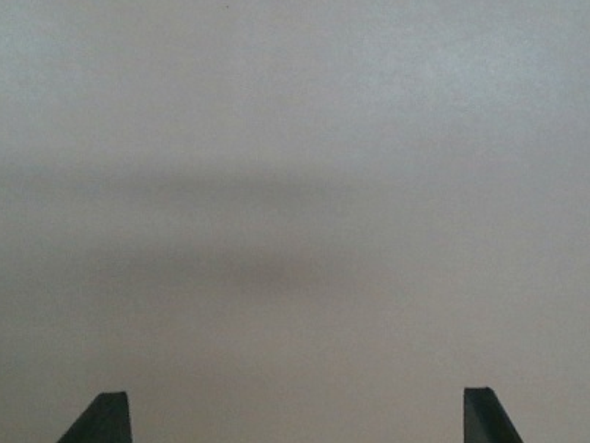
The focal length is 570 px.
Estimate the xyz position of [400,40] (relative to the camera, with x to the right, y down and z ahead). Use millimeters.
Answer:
(107, -184, 560)

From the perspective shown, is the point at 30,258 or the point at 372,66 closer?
the point at 372,66

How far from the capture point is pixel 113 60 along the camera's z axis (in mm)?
599

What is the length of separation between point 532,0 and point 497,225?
0.756 ft

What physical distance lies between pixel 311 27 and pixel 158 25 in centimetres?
15.8

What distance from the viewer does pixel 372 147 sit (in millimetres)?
585

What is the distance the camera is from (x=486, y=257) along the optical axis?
1.943 feet

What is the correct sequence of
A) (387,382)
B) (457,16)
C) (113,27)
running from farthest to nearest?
1. (387,382)
2. (113,27)
3. (457,16)

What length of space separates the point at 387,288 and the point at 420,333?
0.207ft

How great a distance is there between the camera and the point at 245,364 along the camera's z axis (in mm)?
648

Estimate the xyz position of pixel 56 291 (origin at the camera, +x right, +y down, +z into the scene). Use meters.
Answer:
(-0.265, 0.077, 0.656)

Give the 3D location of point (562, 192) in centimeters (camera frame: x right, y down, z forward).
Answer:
(28.0, -3.0, 57.0)

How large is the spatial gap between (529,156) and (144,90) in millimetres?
408

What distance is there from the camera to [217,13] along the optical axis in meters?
0.577

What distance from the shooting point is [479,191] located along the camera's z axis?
22.83 inches

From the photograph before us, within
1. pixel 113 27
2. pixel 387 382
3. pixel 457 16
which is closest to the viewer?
pixel 457 16

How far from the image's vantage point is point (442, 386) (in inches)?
24.63

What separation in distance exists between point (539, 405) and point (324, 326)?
254 millimetres

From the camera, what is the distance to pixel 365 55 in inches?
22.33

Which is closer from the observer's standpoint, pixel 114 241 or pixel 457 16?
pixel 457 16

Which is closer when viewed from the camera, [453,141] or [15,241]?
[453,141]

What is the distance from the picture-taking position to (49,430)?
0.690 m

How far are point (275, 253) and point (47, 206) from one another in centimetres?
25.6
